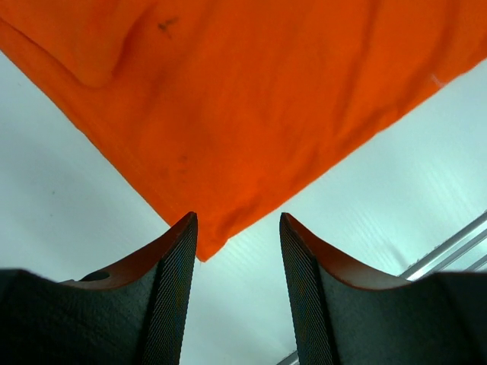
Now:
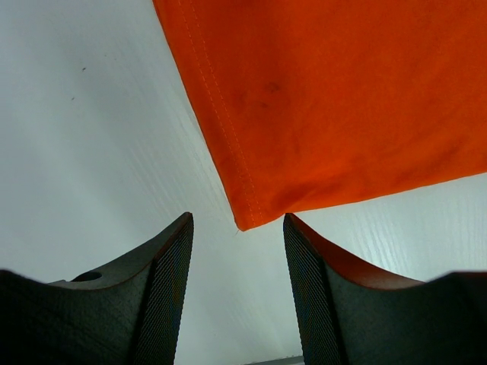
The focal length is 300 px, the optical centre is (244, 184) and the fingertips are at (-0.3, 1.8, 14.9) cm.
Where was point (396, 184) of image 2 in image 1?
[291, 190]
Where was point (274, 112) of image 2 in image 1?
[191, 174]
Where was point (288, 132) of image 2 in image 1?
[206, 183]
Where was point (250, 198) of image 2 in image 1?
[200, 236]
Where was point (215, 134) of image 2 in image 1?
[158, 203]
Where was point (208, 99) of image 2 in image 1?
[145, 182]
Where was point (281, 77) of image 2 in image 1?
[186, 151]
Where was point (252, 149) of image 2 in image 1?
[187, 203]
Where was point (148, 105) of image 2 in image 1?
[106, 200]
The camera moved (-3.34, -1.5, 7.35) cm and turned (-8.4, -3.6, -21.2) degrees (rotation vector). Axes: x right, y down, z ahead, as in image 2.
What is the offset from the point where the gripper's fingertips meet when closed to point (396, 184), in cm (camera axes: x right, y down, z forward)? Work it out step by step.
Match in image 1: (291, 190)
Lens distortion: small
Corrected for the turn = (291, 190) rotated by (8.4, 3.6, 21.2) degrees = (313, 167)
Parallax in x = 313 - 396 = -83 px
Pixels from centre = 313 - 244 = 69 px
Depth = (focal length * move right - pixels from centre * move ahead) / parallax = (300 * (-3.34) - 69 * 7.35) / (-83) = (-1002 - 507.15) / (-83) = -1509.15 / (-83) = 18.2 cm
Right of the camera = (x - centre x) * depth / focal length = (396 - 244) * 18.2 / 300 = 9.2 cm
Down from the camera = (y - centre y) * depth / focal length = (184 - 184) * 18.2 / 300 = 0.0 cm
Offset = (right, down, depth) - fingertips = (9.2, 0.0, 18.2) - (-0.3, 1.8, 14.9) = (9.5, -1.8, 3.3) cm
Is that point where the fingertips would close? no
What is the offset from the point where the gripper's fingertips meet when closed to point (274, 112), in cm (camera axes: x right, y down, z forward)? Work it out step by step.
Match in image 1: (191, 174)
Lens distortion: small
Corrected for the turn = (191, 174) rotated by (8.4, 3.6, 21.2) degrees = (224, 115)
Parallax in x = 224 - 274 = -50 px
Pixels from centre = 224 - 244 = -20 px
Depth = (focal length * move right - pixels from centre * move ahead) / parallax = (300 * (-3.34) - (-20) * 7.35) / (-50) = (-1002 - (-147)) / (-50) = -855 / (-50) = 17.1 cm
Right of the camera = (x - centre x) * depth / focal length = (274 - 244) * 17.1 / 300 = 1.7 cm
Down from the camera = (y - centre y) * depth / focal length = (112 - 184) * 17.1 / 300 = -4.1 cm
Offset = (right, down, depth) - fingertips = (1.7, -4.1, 17.1) - (-0.3, 1.8, 14.9) = (2.0, -5.9, 2.2) cm
Is that point where the fingertips would close? no
